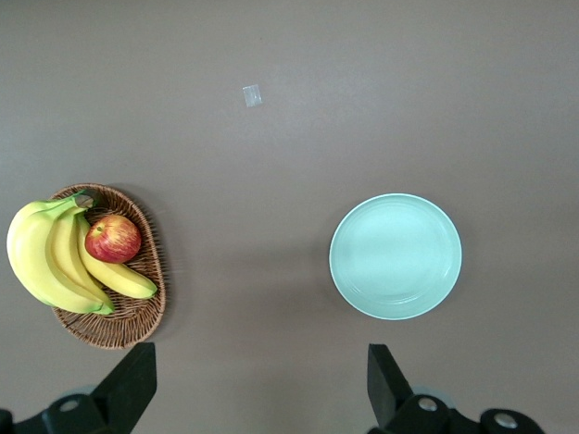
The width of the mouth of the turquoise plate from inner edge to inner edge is 185 mm.
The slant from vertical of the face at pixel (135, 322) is 65°.
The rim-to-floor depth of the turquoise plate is 20 mm.
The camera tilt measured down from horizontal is 80°.
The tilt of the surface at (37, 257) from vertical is 56°.
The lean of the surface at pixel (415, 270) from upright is 87°.
